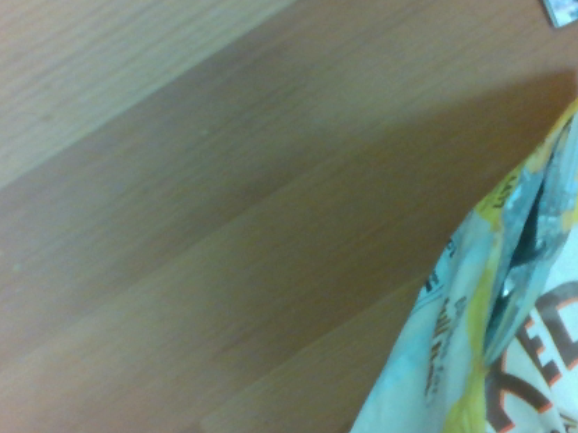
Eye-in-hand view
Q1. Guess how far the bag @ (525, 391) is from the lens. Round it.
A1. 23 centimeters

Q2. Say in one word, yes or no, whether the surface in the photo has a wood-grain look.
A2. Yes

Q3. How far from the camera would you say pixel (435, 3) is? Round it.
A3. 25 centimeters

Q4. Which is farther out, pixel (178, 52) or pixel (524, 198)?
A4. Pixel (178, 52)

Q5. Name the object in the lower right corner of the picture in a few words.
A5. an opened snack bag

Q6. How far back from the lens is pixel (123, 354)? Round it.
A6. 25 centimeters

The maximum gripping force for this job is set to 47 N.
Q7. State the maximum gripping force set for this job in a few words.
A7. 47 N

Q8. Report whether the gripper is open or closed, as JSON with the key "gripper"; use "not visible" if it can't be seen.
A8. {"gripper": "not visible"}

